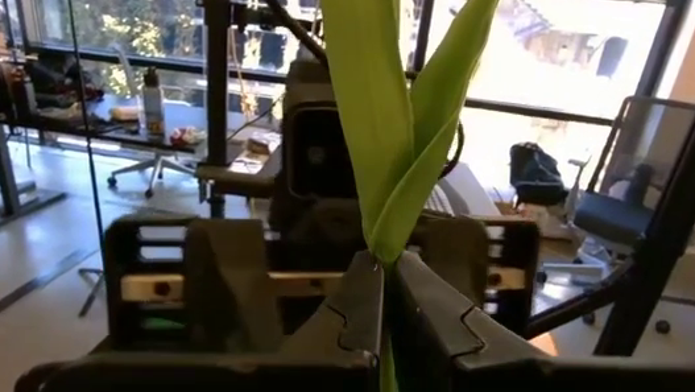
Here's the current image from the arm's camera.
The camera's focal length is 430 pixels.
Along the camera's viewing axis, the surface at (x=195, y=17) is 10.9 ft out.
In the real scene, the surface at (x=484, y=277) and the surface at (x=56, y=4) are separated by 14.1 ft, point to point.
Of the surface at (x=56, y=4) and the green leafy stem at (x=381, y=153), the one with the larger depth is the surface at (x=56, y=4).
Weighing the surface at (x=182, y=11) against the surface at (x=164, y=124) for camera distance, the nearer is the surface at (x=164, y=124).
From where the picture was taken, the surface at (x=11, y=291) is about 6.9 ft away.
